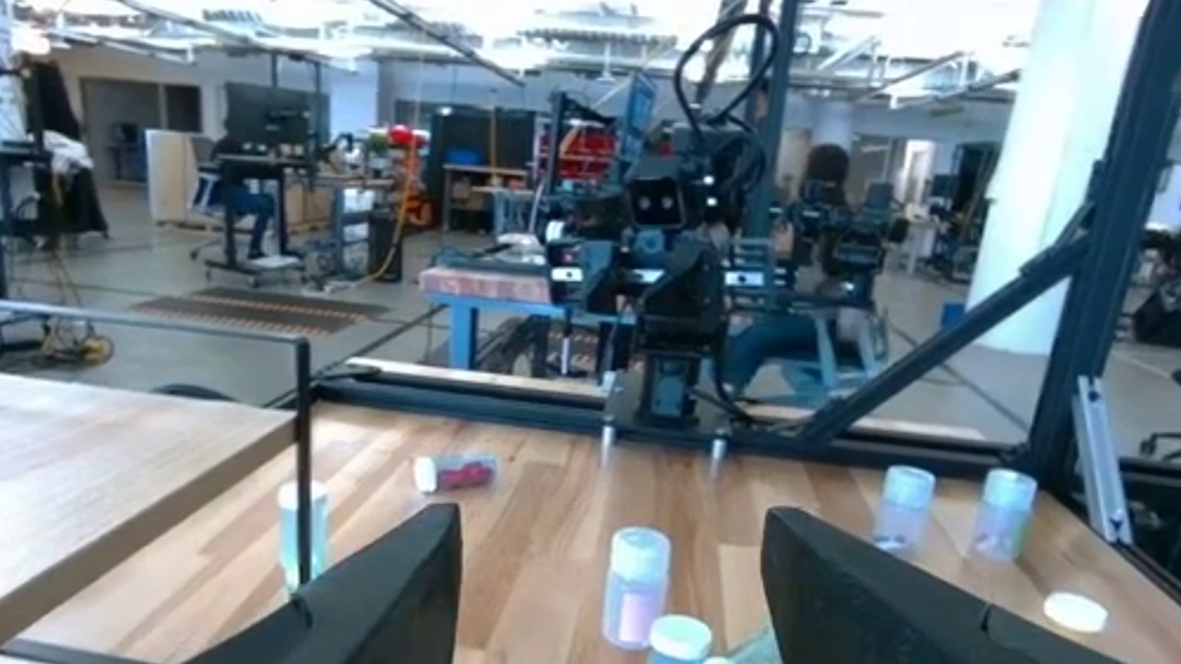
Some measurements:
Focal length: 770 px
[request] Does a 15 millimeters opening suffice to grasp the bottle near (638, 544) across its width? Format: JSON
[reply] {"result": false}
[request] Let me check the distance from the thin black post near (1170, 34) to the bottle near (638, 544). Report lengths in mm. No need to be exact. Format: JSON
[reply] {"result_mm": 594}
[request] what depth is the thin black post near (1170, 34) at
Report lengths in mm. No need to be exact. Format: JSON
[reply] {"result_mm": 592}
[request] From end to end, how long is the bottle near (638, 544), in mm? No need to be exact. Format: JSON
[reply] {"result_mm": 69}
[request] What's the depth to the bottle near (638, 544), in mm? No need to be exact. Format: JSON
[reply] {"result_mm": 421}
